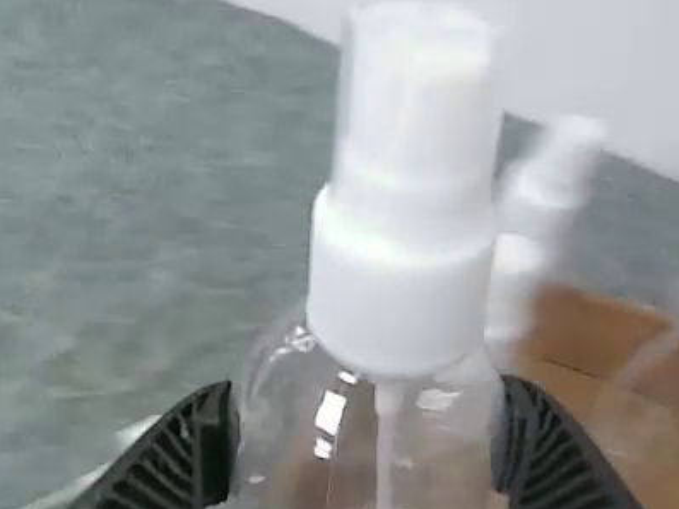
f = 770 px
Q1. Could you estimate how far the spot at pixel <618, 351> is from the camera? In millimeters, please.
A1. 326

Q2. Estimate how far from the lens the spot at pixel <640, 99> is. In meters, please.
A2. 0.437

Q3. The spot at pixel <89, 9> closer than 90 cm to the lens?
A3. Yes.

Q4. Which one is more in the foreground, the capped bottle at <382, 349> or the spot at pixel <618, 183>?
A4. capped bottle at <382, 349>

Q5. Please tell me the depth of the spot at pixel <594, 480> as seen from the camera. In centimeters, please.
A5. 9.6

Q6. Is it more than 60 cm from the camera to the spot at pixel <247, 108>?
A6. No.

